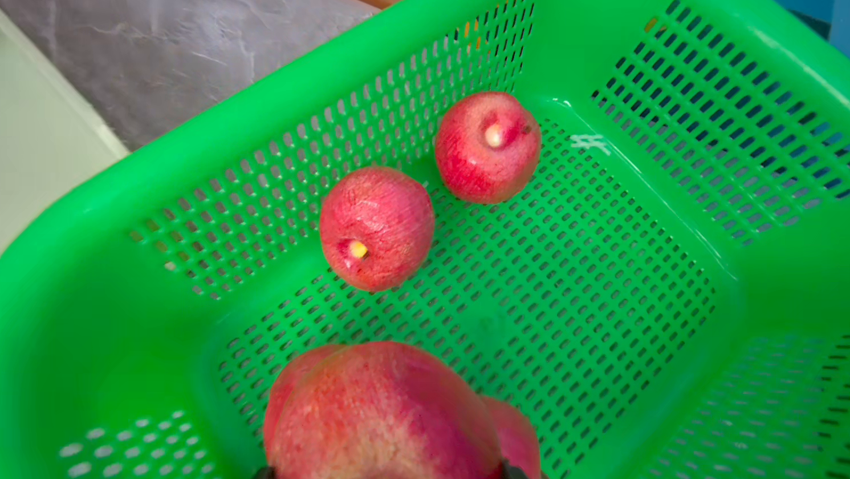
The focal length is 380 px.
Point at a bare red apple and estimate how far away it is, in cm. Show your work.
Position in the image: (491, 136)
Edges: (435, 147), (540, 147)
Apparent size = 540 - 435 = 105 px
Actual size ≈ 5.8 cm
Depth = focal length · actual size / apparent size = 380 · 5.8 / 105 = 21.0 cm
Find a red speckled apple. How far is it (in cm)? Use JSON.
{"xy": [385, 459], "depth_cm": 8.4}
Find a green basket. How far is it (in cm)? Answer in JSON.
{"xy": [700, 302], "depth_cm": 24.6}
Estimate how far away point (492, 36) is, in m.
0.220
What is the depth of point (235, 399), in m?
0.212
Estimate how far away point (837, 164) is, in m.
0.195
